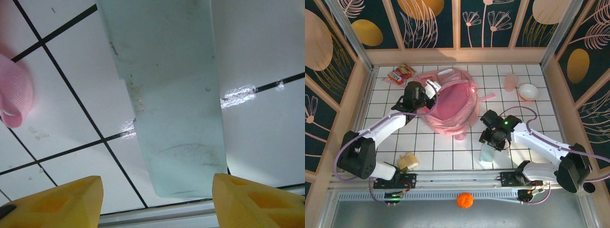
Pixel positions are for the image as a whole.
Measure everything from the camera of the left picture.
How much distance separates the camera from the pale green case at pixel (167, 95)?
about 12.9 cm
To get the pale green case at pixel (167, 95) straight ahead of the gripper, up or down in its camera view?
up
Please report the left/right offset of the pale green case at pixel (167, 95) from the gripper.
right: 0.8 cm
